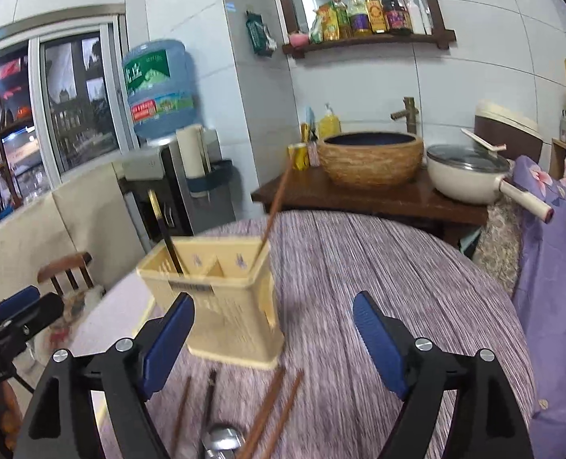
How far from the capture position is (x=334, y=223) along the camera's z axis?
58.3cm

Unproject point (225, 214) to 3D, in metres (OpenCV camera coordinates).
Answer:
(-0.243, -0.063, 1.024)

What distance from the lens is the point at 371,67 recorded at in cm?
83.7

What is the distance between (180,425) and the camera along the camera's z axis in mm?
203

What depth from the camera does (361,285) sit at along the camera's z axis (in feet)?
1.26

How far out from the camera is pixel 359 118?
3.230 feet

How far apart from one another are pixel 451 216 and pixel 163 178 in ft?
2.94

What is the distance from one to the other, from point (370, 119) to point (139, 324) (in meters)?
1.09

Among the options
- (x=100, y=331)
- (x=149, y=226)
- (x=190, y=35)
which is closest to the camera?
(x=100, y=331)

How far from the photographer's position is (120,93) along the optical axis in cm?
79.8

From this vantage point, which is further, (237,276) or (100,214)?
(100,214)

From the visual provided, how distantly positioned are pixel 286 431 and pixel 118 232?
102.1 centimetres

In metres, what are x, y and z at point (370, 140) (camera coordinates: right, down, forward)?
(0.357, -0.361, 0.911)

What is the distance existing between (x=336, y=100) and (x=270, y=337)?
104.9cm

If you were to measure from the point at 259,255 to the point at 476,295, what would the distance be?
35.4 cm

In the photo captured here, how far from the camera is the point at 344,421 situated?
0.653 ft

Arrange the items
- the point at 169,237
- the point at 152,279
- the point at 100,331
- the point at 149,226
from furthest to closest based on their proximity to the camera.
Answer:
the point at 149,226, the point at 100,331, the point at 169,237, the point at 152,279

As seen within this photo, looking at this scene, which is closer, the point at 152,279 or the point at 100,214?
the point at 152,279

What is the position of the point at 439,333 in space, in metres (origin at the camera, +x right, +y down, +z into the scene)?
(0.217, 0.143, 0.269)

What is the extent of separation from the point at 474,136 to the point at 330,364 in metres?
0.72

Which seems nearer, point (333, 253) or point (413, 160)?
point (333, 253)

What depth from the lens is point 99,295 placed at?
0.62m

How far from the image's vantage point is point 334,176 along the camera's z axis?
777 millimetres
